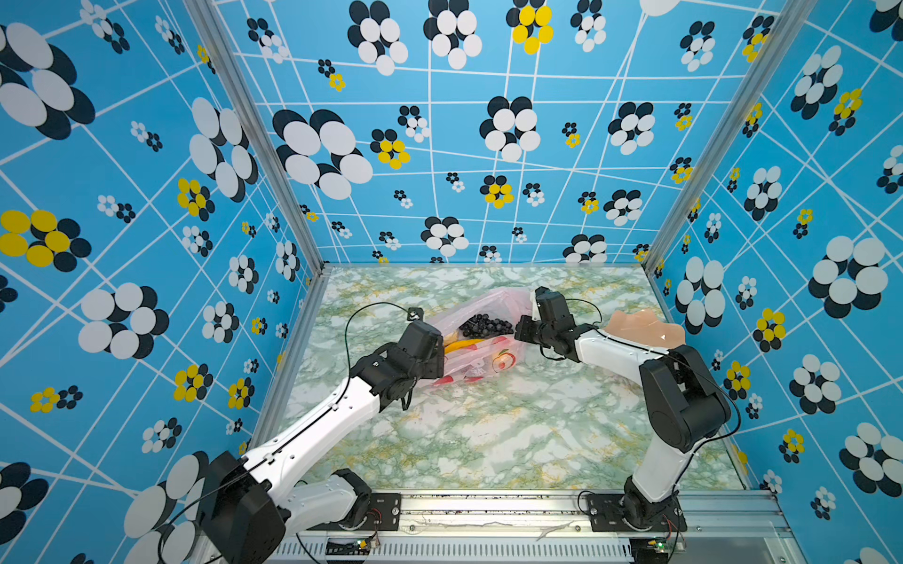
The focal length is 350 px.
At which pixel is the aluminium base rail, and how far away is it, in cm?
(558, 527), 73.5 cm
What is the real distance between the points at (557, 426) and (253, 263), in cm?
88.9
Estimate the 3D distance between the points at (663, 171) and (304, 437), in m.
1.093
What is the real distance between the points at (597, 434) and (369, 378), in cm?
61.4
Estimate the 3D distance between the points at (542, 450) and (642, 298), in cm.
61.5
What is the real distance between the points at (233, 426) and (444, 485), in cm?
52.3
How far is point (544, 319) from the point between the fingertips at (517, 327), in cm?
19.2
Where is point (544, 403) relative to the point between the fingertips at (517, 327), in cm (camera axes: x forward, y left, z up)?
-6.1, -6.2, -19.5
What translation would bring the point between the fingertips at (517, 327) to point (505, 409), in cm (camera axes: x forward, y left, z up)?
-7.6, 4.1, -20.7
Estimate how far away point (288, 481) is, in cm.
42.6
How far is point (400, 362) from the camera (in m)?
0.598
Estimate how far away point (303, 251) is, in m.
1.180
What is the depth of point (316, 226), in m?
1.132
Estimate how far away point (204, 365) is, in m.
0.732
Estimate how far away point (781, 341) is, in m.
0.759
